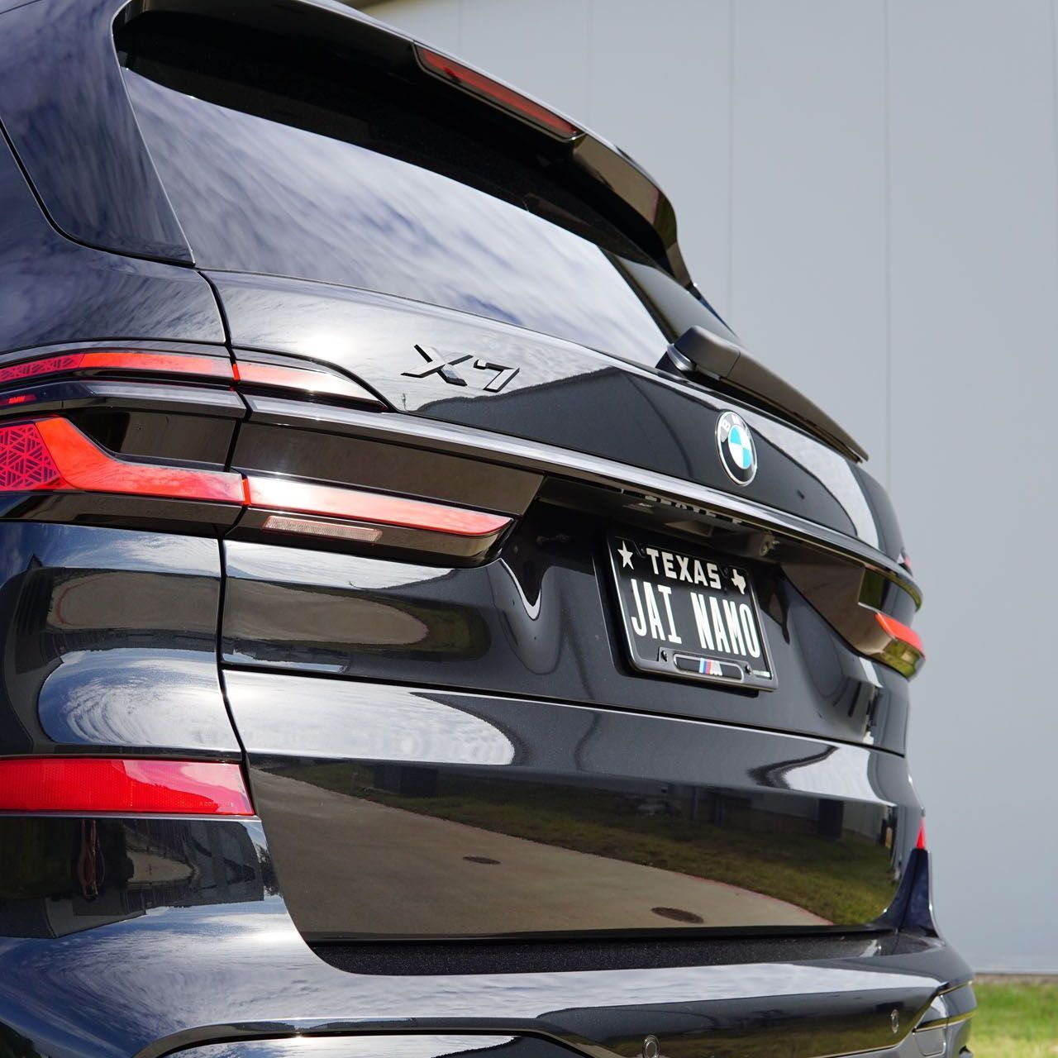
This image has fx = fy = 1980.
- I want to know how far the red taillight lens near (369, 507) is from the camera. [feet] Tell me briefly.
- 6.7 ft or so.
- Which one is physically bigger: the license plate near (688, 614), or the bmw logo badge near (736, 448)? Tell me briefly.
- Looks like the license plate.
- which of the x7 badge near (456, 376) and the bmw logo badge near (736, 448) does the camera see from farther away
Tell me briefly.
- The bmw logo badge.
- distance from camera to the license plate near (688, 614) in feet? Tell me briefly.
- 7.9 ft or so.
